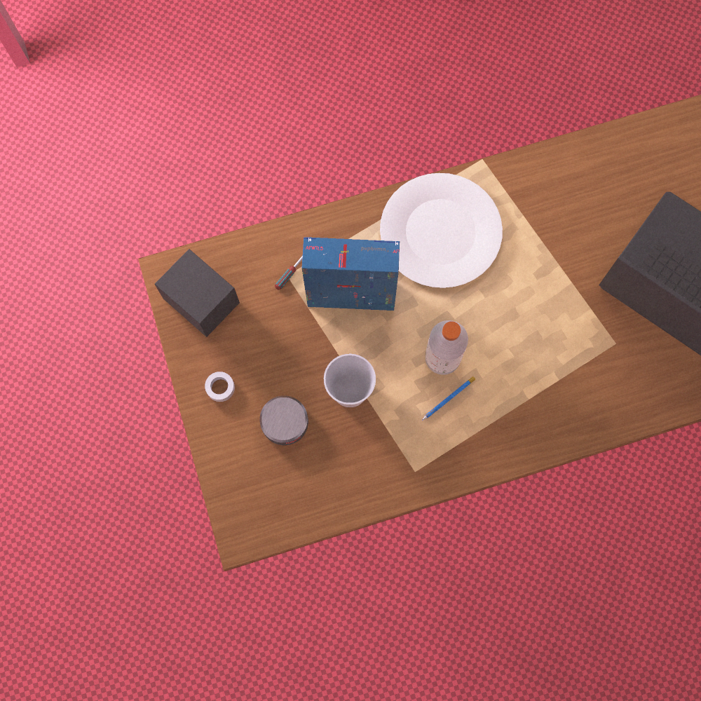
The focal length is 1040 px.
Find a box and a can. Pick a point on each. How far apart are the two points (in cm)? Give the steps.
Box: pixel (350, 273), depth ≈ 172.8 cm
Can: pixel (284, 420), depth ≈ 183.7 cm
Gap across the image ≈ 27.8 cm
Depth gap = 183.7 - 172.8 = 10.9 cm
Distance = √(gap across the image² + depth gap²) = √(27.8² + 10.9²) = 29.9 cm
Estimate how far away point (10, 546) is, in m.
2.489
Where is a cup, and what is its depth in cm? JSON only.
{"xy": [349, 379], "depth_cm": 188.6}
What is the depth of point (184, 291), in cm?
184.1
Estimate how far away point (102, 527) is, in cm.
249.9
